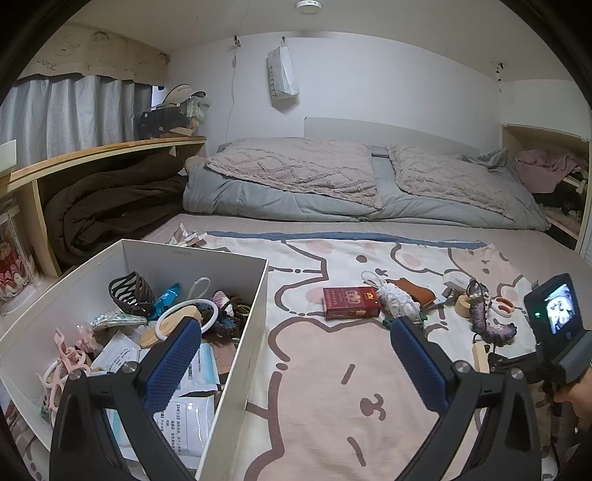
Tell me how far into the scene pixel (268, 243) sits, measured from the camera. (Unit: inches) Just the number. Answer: 20.9
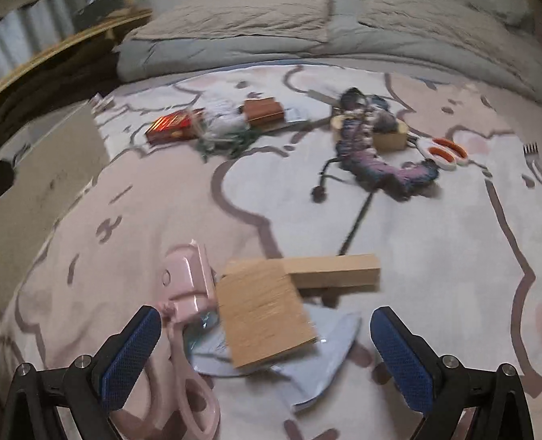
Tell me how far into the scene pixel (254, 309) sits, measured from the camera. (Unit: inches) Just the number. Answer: 4.8
